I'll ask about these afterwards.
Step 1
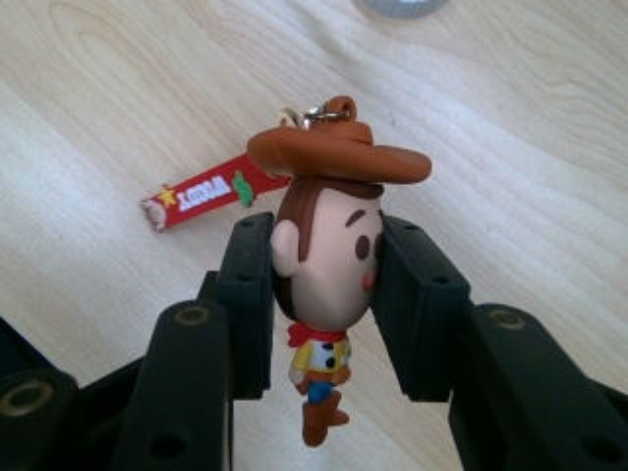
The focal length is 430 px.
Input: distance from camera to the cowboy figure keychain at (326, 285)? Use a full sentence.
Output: From where the picture was taken, the cowboy figure keychain at (326, 285) is about 3.3 in away.
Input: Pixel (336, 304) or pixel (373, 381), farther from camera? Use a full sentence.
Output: Depth comparison of pixel (336, 304) and pixel (373, 381): the farther is pixel (373, 381).
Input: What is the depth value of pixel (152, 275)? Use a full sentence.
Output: The camera's distance to pixel (152, 275) comes out to 8.6 in.
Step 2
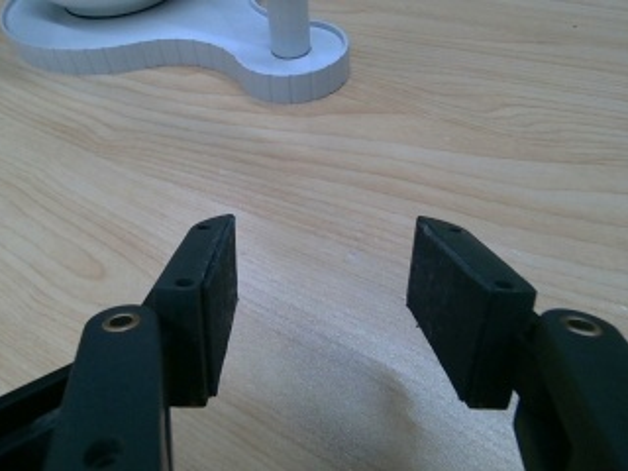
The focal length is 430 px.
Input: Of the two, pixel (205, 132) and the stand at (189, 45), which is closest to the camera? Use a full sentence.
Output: Weighing pixel (205, 132) against the stand at (189, 45) for camera distance, the nearer is pixel (205, 132).
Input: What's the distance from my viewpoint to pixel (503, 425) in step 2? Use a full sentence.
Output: The estimated depth of pixel (503, 425) in step 2 from the camera is 4.4 in.
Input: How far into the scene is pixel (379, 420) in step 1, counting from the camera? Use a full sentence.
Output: As far as I can tell, pixel (379, 420) in step 1 is 8.9 in from the camera.
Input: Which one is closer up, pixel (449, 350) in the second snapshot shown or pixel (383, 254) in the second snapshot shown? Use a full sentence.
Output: In the comparison between pixel (449, 350) in the second snapshot shown and pixel (383, 254) in the second snapshot shown, the closer to the camera is pixel (449, 350) in the second snapshot shown.
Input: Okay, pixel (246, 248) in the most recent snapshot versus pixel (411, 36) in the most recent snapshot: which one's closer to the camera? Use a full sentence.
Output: Between pixel (246, 248) in the most recent snapshot and pixel (411, 36) in the most recent snapshot, the one that comes first in depth is pixel (246, 248) in the most recent snapshot.
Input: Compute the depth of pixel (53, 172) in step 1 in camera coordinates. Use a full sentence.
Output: Looking through the camera, pixel (53, 172) in step 1 is about 8.4 in away.
